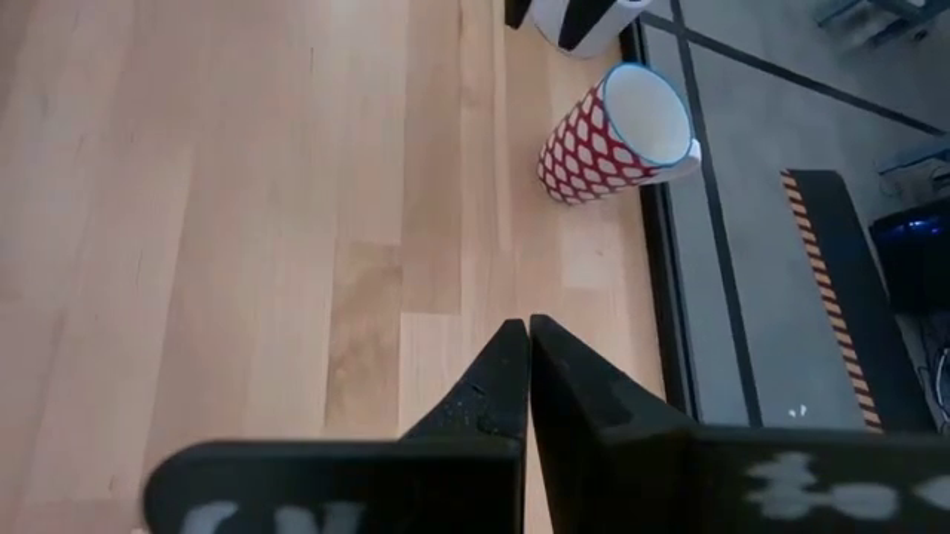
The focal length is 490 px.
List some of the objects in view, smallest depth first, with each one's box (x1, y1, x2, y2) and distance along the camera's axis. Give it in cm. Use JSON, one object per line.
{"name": "red patterned mug", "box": [537, 64, 701, 205], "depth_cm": 34.7}
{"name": "black floor mat", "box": [785, 171, 935, 433], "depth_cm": 201.1}

